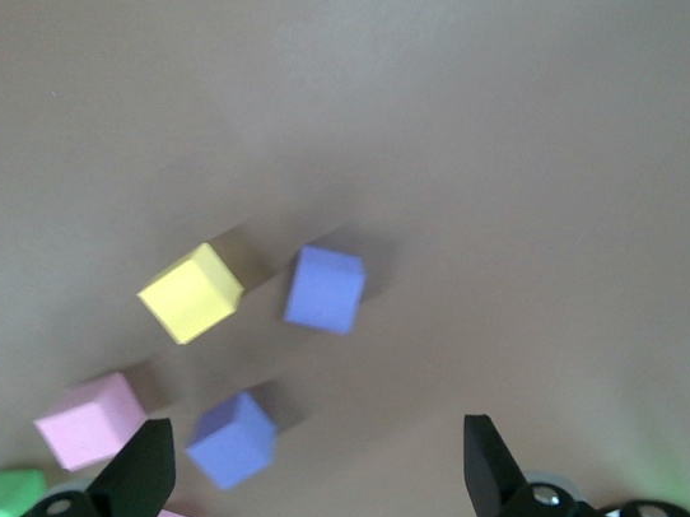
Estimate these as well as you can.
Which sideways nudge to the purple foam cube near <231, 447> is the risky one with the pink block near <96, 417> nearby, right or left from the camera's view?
Left.
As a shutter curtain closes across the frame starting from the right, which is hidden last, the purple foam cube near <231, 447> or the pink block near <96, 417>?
The pink block.
